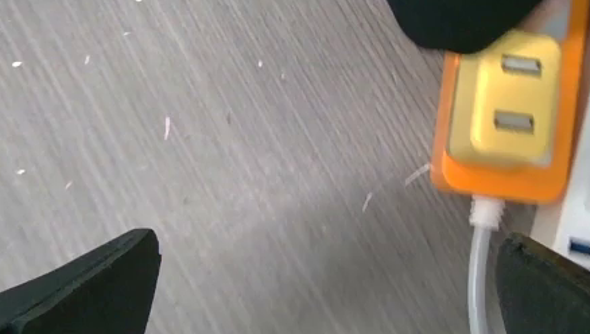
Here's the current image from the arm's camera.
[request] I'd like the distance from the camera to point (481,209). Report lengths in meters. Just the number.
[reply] 0.235
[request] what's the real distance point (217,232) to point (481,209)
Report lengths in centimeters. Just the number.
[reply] 11.4
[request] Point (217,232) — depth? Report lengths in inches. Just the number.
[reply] 10.3
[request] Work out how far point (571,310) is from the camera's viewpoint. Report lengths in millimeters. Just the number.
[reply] 98
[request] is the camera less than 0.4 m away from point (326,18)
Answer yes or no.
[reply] Yes.
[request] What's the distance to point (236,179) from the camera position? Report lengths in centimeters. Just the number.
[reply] 26.1
